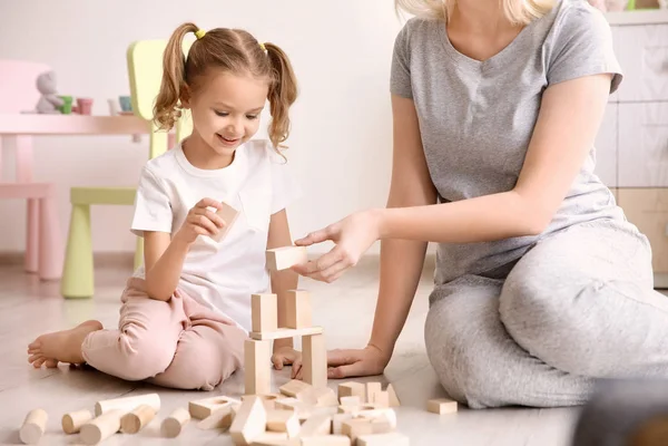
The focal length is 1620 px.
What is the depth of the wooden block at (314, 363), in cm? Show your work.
Edge pixels: (313, 334), (315, 387)
Actual size ≈ 7.3 cm
Apparent size = √((315 - 313)² + (387 - 334)²) = 53 px
Depth = focal length · actual size / apparent size = 1620 · 7.3 / 53 = 223.1 cm
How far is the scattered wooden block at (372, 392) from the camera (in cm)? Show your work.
Edge pixels: (372, 381), (372, 402)
Actual size ≈ 2.8 cm
Apparent size = 402 - 381 = 21 px
Depth = focal length · actual size / apparent size = 1620 · 2.8 / 21 = 216.0 cm
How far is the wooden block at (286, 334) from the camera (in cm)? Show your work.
Edge pixels: (250, 336), (322, 328)
Actual size ≈ 9.8 cm
Apparent size = √((322 - 250)² + (336 - 328)²) = 72 px
Depth = focal length · actual size / apparent size = 1620 · 9.8 / 72 = 220.5 cm
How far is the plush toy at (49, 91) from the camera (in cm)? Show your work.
Edge pixels: (49, 70), (49, 113)
Actual size ≈ 10.3 cm
Apparent size = 113 - 70 = 43 px
Depth = focal length · actual size / apparent size = 1620 · 10.3 / 43 = 388.0 cm
